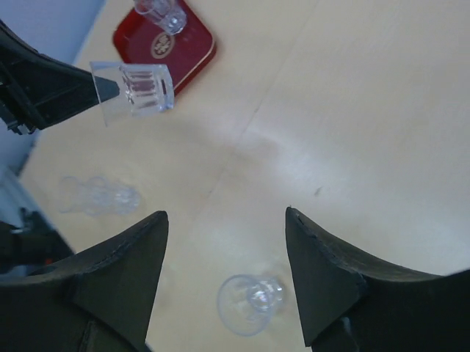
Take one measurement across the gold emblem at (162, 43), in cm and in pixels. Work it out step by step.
Physical size: about 4.8 cm
Opposite edges: (156, 58), (167, 34)
Apparent size = sqrt((167 - 156)^2 + (58 - 34)^2) = 26 px
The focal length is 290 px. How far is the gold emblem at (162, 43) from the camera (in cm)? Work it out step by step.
Distance from the camera = focal length * physical size / apparent size = 290 * 4.8 / 26 = 53.5 cm
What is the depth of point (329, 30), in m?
0.393
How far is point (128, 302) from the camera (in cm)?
9.3
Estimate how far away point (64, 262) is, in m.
0.083
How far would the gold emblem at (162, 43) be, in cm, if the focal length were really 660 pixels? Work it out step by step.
Distance from the camera = focal length * physical size / apparent size = 660 * 4.8 / 26 = 121.8 cm
